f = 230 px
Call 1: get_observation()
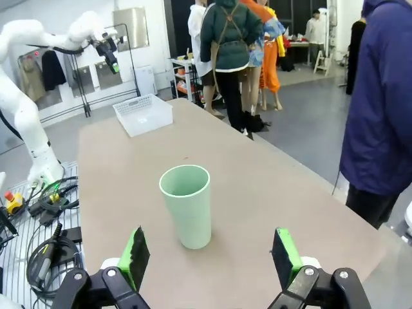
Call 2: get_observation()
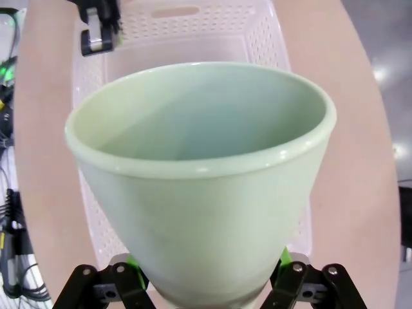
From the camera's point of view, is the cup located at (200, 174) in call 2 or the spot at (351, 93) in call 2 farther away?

the spot at (351, 93) in call 2

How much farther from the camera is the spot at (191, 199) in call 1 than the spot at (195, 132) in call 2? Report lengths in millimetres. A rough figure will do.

237 mm

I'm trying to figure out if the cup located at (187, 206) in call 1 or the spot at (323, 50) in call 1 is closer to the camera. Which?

the cup located at (187, 206) in call 1

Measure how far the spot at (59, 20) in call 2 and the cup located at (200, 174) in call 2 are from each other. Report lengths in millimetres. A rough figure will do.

~408 mm

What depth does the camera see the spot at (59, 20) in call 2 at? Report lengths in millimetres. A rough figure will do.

~274 mm

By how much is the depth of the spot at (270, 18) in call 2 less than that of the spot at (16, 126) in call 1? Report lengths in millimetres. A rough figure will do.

464 mm

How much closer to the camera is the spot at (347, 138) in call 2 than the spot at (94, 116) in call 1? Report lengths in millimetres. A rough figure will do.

3255 mm

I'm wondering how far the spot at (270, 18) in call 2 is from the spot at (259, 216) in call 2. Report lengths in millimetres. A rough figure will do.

~230 mm

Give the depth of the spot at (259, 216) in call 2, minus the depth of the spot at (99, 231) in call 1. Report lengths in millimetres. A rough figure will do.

-447 mm

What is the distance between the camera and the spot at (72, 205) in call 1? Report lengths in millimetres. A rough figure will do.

~771 mm

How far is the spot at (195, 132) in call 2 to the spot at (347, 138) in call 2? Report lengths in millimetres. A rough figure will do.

~274 mm

